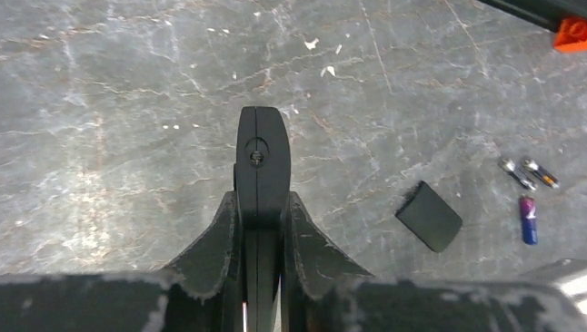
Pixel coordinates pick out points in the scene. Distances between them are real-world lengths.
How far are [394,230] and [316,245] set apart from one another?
0.258m

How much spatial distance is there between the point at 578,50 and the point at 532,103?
62mm

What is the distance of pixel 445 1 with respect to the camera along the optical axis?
32.6cm

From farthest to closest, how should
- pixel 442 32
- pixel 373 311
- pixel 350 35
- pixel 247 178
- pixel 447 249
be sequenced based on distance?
pixel 447 249 > pixel 442 32 > pixel 350 35 > pixel 247 178 > pixel 373 311

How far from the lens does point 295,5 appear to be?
289mm

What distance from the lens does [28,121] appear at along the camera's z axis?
245 millimetres

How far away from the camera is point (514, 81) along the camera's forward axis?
357mm

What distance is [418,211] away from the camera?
33.8 centimetres

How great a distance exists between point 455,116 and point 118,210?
281 millimetres

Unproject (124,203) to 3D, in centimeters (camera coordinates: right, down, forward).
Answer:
(-11.9, 2.6, 26.9)

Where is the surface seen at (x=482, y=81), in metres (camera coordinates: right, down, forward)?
(0.163, -0.074, 0.347)

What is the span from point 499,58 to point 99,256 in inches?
14.26

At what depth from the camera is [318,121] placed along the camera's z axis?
12.03 inches

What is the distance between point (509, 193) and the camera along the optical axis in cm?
37.1

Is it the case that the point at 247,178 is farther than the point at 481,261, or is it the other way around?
the point at 481,261

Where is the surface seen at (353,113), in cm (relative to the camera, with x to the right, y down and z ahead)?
(4.7, -4.2, 31.4)

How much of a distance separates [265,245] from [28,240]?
22.6 cm

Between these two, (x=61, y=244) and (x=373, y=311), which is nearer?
(x=373, y=311)

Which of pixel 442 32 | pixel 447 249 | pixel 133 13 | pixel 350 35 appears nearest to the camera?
pixel 133 13

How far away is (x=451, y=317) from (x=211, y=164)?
10.31 inches

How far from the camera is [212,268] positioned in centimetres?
8.0

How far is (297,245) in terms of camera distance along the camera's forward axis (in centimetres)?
9.5
